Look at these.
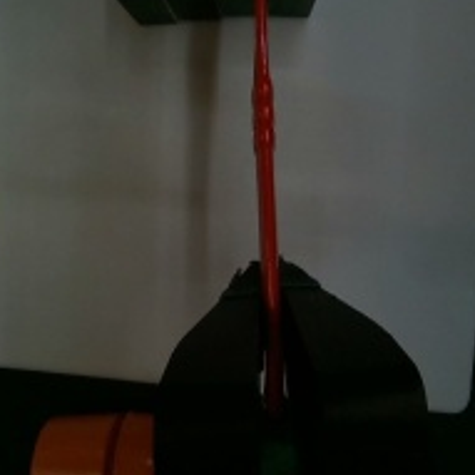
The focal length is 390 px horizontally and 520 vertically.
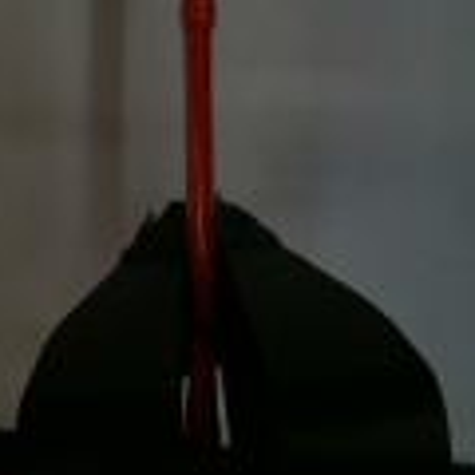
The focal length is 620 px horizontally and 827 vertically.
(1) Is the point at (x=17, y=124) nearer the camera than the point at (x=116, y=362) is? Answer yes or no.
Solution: no
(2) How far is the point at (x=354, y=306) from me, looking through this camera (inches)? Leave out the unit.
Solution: 3.7
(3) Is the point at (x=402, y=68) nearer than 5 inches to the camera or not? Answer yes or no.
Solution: no
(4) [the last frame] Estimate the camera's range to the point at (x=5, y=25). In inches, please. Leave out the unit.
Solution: 7.1
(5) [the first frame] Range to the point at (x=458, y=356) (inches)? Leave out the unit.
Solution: 8.2
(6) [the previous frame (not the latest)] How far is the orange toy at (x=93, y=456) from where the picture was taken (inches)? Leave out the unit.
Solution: 7.9
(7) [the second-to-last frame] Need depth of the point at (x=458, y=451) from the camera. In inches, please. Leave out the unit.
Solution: 8.4
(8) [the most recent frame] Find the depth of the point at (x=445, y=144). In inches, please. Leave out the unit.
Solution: 7.7
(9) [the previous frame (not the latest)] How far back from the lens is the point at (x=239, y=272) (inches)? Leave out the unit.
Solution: 8.3
